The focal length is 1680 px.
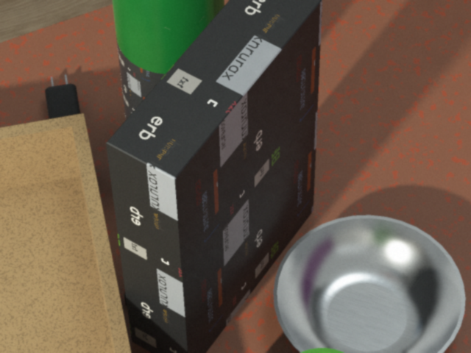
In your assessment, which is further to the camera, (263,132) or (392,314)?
(392,314)

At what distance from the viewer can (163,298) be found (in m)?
1.27

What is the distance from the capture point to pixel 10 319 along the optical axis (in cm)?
137.9

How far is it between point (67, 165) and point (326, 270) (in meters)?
0.24

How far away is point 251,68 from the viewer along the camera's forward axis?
1.18 metres

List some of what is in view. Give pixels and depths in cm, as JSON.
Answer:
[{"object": "bowl", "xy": [369, 289], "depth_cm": 138.9}]

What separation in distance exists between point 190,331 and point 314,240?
0.14 metres

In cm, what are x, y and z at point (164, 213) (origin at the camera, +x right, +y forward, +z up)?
(-4.9, 117.0, -2.6)

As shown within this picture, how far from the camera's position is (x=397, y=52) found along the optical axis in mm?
1538

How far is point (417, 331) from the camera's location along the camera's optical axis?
1.36m

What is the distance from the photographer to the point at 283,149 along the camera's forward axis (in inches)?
50.96

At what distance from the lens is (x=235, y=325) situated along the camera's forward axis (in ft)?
4.51

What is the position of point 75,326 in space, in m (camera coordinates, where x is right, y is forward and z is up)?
(-0.131, 1.374, -0.123)

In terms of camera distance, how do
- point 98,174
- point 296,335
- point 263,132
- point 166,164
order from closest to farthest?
point 166,164, point 263,132, point 296,335, point 98,174

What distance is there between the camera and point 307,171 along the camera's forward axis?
4.508 ft

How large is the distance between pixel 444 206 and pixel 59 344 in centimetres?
34.8

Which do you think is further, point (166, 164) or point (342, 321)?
point (342, 321)

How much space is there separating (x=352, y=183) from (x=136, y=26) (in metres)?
0.27
